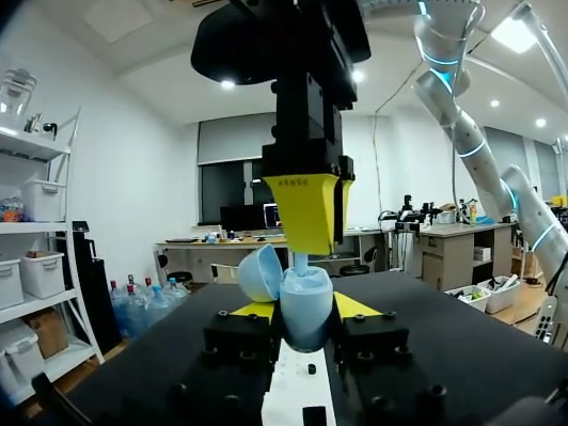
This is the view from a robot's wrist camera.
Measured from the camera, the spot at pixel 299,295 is 9.2 cm away.
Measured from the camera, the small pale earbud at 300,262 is 10.5 cm away.
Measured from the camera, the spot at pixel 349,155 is 295.4 cm away.
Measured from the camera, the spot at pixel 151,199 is 239.3 cm away.
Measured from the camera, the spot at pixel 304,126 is 7.8 cm away.
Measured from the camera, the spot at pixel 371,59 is 173.6 cm away.
